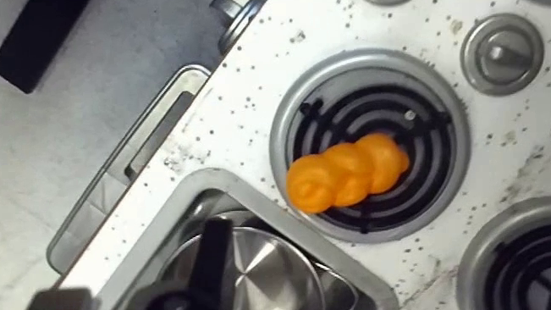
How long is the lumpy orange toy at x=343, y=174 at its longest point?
Approximately 80 mm.

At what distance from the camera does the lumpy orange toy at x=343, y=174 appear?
Approximately 384 mm.

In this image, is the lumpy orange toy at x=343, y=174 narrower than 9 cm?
Yes.

